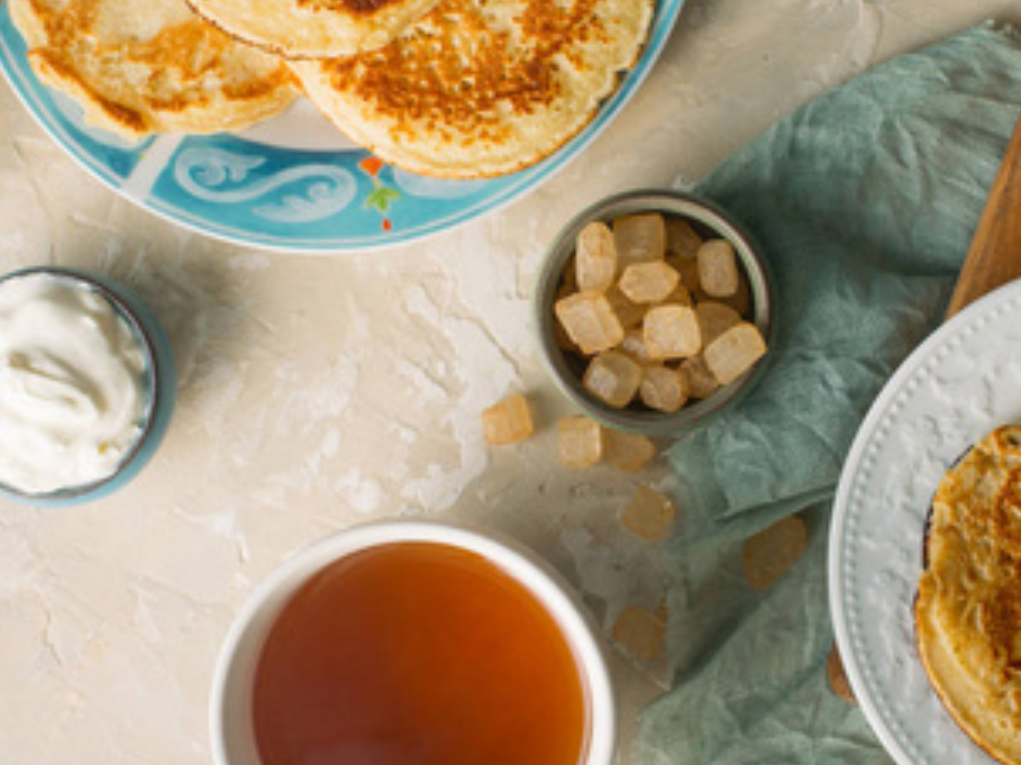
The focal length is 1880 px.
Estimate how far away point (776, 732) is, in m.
0.581
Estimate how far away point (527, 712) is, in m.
0.551
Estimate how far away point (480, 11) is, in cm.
55.1
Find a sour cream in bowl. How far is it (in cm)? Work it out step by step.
Position in the image: (58, 385)
Edges: (48, 500), (65, 271)
Size in pixels = sqrt((65 - 48)^2 + (500 - 271)^2) = 230 px
Real size: about 6.9 cm
Distance = focal length * real size / size in pixels = 1880 * 6.9 / 230 = 56.4 cm
